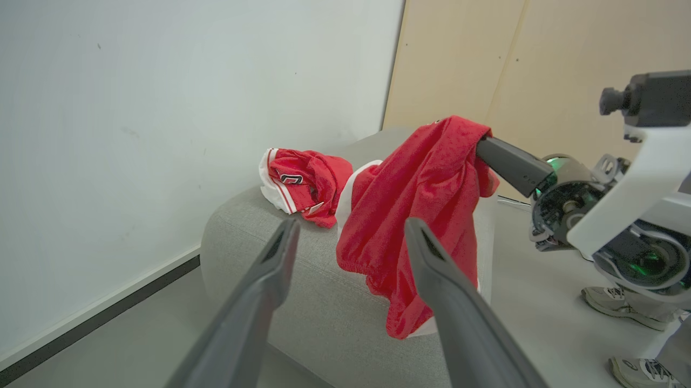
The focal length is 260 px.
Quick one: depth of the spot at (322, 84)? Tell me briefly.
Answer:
106.2cm or so.
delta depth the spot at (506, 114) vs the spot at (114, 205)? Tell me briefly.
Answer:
Around 74.4cm, I think.
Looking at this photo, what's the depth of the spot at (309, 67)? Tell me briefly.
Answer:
It's roughly 95.6cm from the lens.
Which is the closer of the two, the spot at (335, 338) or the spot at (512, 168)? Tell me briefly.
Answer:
The spot at (512, 168) is nearer the lens.
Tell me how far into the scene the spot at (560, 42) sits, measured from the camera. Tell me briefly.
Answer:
It's roughly 109.2cm from the lens.
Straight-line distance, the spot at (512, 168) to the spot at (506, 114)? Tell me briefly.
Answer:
Looks like 136.8cm.
